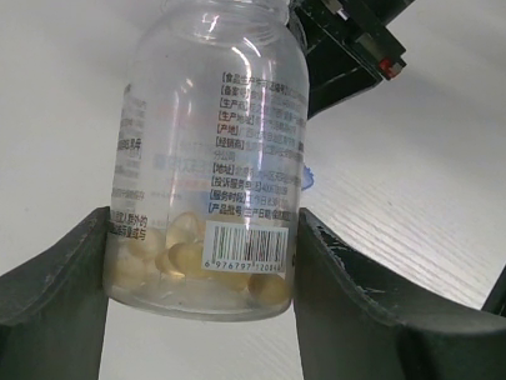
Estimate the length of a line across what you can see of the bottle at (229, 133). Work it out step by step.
True size ≈ 4.9 cm
Endpoints: (120, 123), (303, 140)
Apparent size = √((303 - 120)² + (140 - 123)²) = 184 px
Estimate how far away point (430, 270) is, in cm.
39.1
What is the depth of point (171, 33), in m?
0.126
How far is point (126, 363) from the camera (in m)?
0.370
